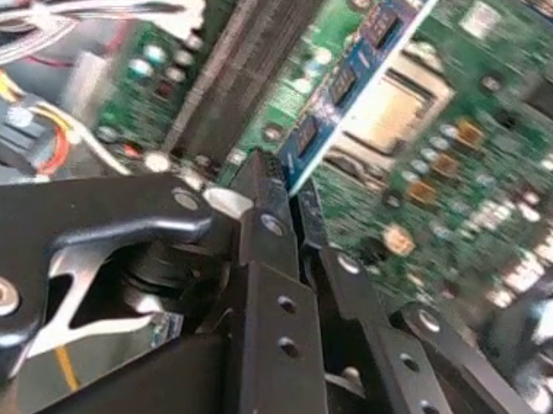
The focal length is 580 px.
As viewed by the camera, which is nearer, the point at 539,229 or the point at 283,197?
the point at 283,197

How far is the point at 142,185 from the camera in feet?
0.371

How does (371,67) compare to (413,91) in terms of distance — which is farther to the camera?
(413,91)

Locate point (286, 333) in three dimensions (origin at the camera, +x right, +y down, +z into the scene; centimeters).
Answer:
(0.1, 2.0, 8.9)

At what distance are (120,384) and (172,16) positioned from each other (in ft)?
0.643

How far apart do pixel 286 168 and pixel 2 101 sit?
0.168 metres

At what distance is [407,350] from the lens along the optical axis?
0.101 m

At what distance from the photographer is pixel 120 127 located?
0.969ft

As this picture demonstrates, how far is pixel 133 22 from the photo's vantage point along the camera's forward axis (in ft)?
0.901

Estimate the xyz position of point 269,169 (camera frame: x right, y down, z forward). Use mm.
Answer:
(-2, -10, 161)

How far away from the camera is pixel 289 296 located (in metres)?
0.099

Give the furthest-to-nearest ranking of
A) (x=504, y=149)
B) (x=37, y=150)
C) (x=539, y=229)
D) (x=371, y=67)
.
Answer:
(x=539, y=229) > (x=504, y=149) > (x=37, y=150) > (x=371, y=67)

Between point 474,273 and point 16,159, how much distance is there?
9.95 inches

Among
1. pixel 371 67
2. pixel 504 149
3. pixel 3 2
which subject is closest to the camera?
pixel 371 67

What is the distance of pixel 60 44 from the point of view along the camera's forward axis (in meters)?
0.288

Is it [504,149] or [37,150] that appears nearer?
[37,150]

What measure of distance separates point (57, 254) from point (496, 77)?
25.0cm

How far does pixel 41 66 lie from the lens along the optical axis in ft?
0.956

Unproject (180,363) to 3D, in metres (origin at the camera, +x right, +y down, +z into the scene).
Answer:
(-0.014, 0.023, 0.081)

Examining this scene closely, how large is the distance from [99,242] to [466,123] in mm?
235

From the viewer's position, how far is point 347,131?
0.292 metres

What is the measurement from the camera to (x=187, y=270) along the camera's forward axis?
114 mm

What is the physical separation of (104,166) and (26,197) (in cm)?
21.5
